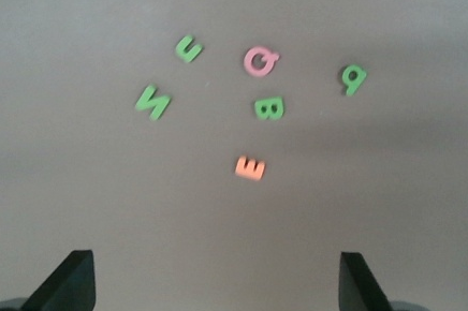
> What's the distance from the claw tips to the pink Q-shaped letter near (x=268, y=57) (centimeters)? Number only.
33.3
